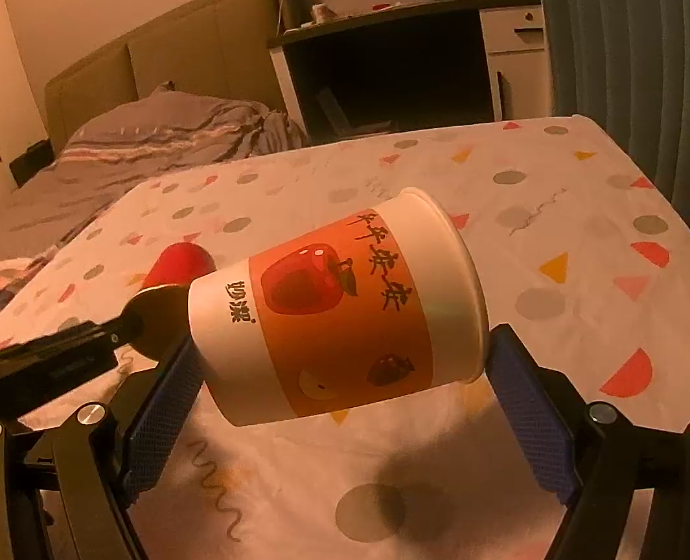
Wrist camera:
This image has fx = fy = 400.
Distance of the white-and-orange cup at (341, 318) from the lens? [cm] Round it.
10 centimeters
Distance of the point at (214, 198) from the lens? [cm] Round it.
49 centimeters
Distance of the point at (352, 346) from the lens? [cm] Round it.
10 centimeters
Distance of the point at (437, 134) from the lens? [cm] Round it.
48 centimeters
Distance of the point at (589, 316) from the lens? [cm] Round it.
21 centimeters
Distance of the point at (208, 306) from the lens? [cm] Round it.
11 centimeters
